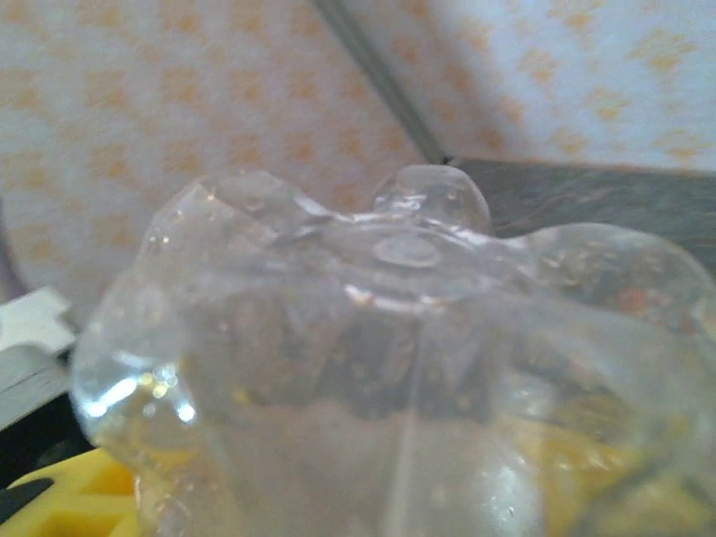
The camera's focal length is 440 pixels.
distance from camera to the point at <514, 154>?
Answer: 0.713 metres.
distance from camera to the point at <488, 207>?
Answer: 0.680 metres.
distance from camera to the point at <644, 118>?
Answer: 0.497 metres.
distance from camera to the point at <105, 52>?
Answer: 0.552 metres.
